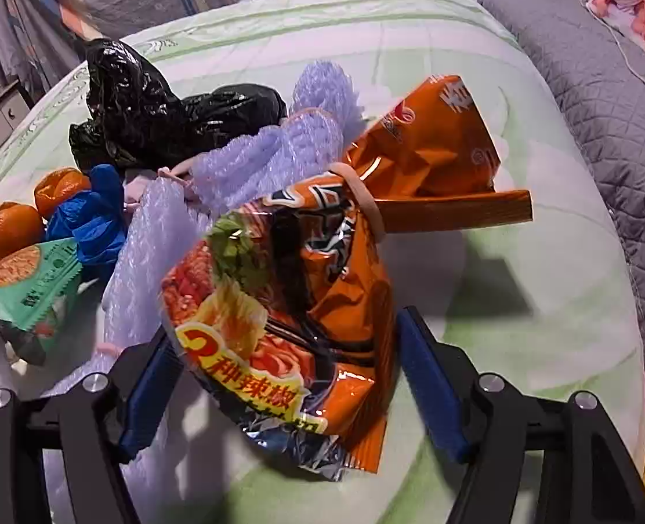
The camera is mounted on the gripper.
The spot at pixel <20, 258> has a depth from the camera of 13.0 cm.
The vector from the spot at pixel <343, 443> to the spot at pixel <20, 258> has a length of 16.6 cm.
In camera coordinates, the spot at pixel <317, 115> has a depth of 16.5 cm.
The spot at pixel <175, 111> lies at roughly 17.9 cm from the camera.
